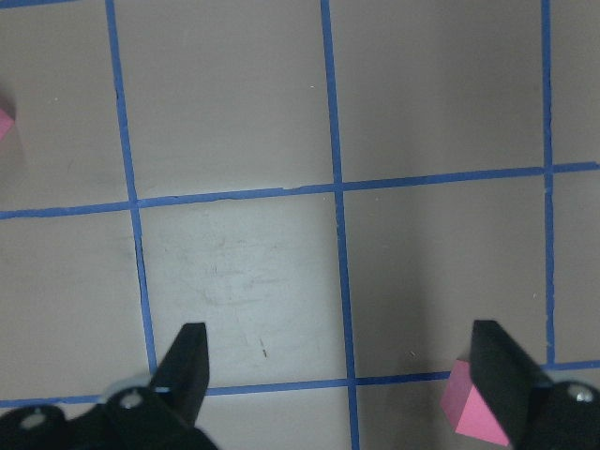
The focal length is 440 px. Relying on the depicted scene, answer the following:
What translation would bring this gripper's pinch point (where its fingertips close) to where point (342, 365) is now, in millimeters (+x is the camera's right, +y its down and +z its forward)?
(31, 132, 370)

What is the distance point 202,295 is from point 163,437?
1.494 feet

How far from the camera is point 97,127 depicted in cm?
50.1

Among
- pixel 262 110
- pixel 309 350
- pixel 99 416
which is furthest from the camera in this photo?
pixel 309 350

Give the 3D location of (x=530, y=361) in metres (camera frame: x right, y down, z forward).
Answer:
(0.059, 0.036, 0.115)

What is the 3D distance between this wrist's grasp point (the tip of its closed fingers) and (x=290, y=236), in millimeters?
355

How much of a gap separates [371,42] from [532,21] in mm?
177

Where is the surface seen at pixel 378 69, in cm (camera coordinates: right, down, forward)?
(7.9, -17.1, 48.8)

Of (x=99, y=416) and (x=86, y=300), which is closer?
(x=99, y=416)

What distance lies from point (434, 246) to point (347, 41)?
251mm

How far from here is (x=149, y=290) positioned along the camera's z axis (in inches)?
20.55

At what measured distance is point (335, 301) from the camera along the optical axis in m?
0.52

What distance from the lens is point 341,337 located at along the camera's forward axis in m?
0.53

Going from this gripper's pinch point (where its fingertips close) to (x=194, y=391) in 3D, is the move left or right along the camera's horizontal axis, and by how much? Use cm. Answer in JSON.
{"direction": "left", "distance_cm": 4.4}

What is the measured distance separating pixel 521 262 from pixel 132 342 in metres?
0.47

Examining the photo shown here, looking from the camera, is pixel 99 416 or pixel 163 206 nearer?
pixel 99 416

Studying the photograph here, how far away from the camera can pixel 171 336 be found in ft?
1.73

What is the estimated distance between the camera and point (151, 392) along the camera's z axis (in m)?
0.10

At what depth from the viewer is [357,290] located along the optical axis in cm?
51.8

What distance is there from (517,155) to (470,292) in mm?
166

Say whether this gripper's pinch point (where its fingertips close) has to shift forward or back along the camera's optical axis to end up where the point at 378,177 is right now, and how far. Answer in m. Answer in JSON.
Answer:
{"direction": "forward", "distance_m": 0.343}

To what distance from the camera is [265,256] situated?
0.52 meters

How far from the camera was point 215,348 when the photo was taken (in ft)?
1.74

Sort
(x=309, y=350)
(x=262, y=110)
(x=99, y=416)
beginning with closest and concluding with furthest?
(x=99, y=416)
(x=262, y=110)
(x=309, y=350)

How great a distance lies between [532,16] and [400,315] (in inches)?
14.36

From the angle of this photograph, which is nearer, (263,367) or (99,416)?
(99,416)

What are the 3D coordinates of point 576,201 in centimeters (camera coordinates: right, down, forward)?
(30.7, -2.6, 50.1)
